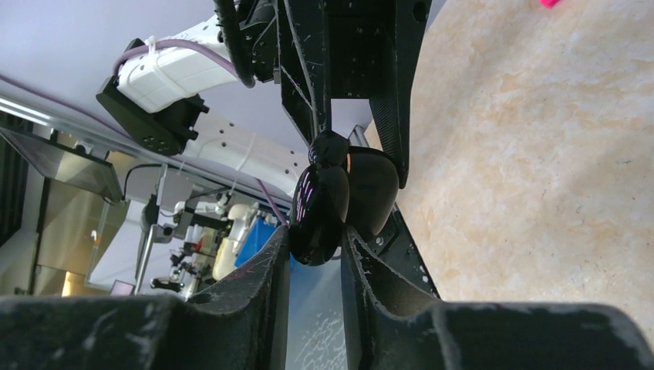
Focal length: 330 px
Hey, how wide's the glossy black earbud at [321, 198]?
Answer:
2.2 cm
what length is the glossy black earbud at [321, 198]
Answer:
4.0 cm
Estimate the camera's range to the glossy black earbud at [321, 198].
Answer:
12.7 cm
